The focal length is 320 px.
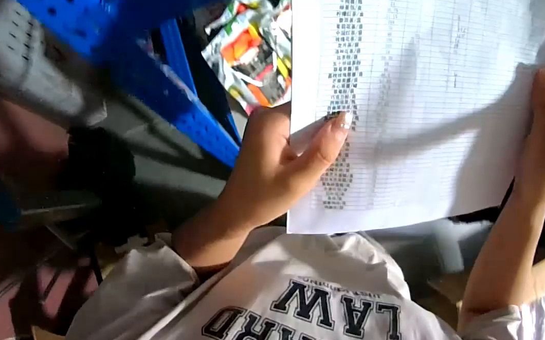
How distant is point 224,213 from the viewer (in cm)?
23.3

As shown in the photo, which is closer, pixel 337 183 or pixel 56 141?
pixel 337 183

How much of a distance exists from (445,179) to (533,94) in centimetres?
10.1

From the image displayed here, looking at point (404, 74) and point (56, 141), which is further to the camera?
point (56, 141)

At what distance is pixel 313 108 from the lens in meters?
0.189

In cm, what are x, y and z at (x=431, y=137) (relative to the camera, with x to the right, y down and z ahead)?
(10.9, -2.0, 19.7)

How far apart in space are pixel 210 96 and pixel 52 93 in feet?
2.930

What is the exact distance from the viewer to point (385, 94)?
0.612 feet

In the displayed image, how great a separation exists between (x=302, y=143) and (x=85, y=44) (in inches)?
7.65

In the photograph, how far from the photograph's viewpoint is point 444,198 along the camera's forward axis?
226 millimetres

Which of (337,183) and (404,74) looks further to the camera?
(337,183)

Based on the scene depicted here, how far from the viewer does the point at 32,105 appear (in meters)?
0.987

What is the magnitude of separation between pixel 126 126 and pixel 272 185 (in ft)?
4.860

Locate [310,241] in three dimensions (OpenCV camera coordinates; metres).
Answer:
(0.054, 0.104, 0.446)

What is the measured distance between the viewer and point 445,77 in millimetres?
177

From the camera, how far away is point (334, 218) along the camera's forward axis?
230 mm

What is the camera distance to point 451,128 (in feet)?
0.638

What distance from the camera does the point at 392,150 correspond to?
0.662ft

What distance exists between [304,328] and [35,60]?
122.8cm

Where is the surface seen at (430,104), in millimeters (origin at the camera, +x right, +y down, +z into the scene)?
(104, -41, 186)

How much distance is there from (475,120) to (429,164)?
4.7 cm
